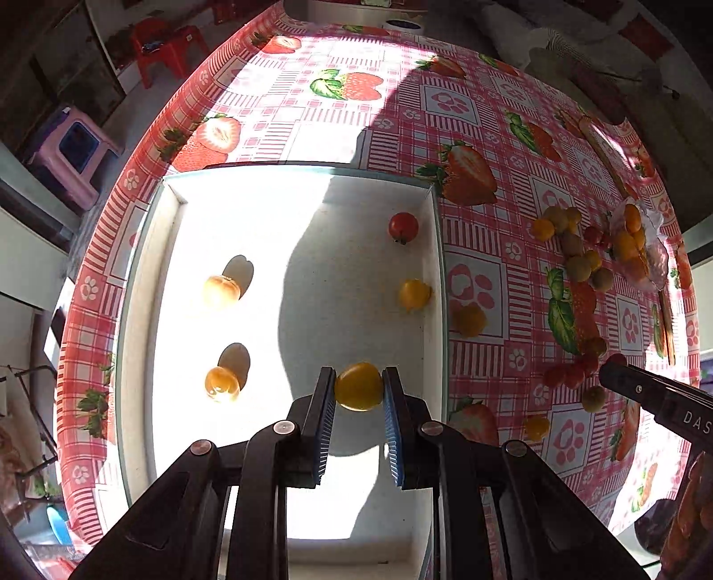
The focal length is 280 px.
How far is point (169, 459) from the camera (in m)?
0.140
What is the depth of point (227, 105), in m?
0.218
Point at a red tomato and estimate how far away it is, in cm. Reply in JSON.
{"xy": [403, 226], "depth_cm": 18.4}
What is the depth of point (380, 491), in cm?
15.4
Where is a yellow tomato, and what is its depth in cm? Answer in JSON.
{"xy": [359, 386], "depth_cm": 11.3}
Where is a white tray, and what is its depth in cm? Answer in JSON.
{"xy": [143, 277], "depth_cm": 15.2}
